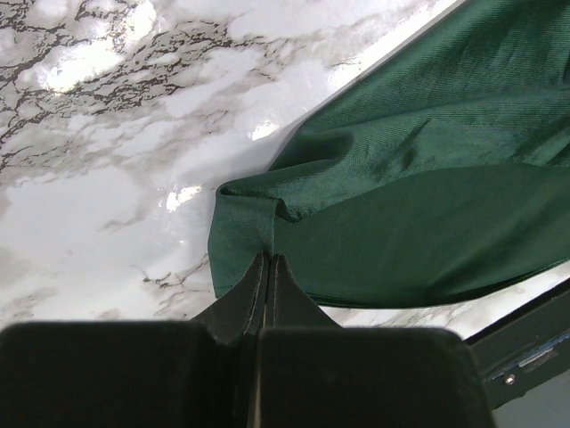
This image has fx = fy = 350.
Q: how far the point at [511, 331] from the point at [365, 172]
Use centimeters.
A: Looks like 24.3 cm.
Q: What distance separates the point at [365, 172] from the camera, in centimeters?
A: That's 17.1 cm.
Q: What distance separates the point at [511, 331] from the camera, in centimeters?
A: Close to 30.6 cm.
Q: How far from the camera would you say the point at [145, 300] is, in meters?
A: The depth is 0.202 m.
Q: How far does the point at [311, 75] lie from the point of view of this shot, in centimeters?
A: Its depth is about 16.0 cm.
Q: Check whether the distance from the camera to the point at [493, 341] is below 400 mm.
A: yes
